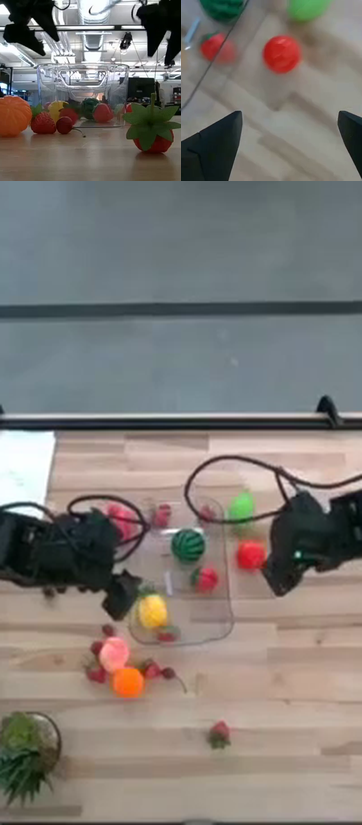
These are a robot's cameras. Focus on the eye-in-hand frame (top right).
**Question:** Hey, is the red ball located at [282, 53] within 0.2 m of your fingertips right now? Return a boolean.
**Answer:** True

